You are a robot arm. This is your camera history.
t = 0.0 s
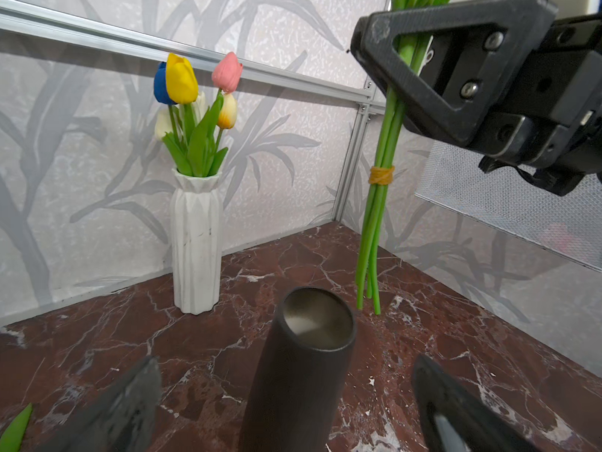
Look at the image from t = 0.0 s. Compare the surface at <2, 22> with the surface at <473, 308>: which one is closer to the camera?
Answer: the surface at <2, 22>
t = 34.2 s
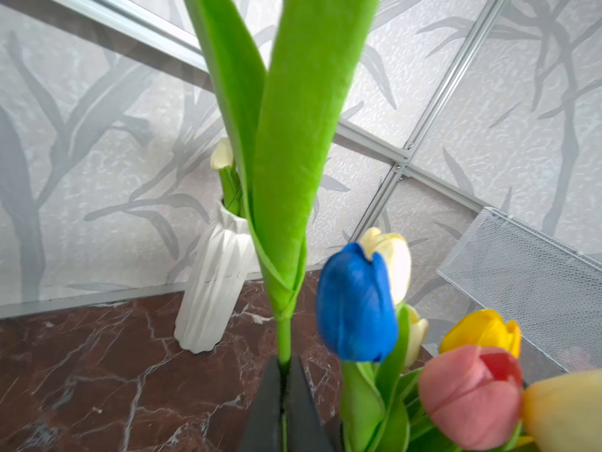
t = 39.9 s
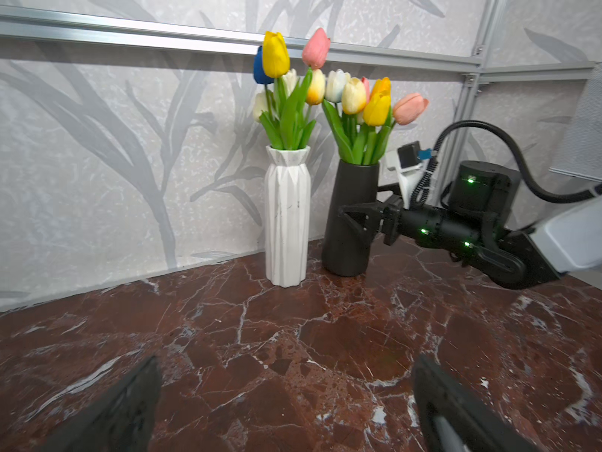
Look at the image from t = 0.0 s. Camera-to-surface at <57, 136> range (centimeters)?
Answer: 35.1 centimetres
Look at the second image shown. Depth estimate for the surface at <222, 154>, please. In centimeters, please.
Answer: 30.3 centimetres
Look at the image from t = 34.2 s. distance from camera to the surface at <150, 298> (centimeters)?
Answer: 44.5 centimetres
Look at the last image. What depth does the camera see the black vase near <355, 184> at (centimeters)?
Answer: 44.6 centimetres
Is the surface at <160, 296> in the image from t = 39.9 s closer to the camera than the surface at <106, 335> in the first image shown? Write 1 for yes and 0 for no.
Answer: 0
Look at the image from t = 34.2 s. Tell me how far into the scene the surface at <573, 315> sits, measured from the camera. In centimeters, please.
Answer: 56.0 centimetres
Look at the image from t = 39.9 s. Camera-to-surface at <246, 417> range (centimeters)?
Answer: 29.3 centimetres
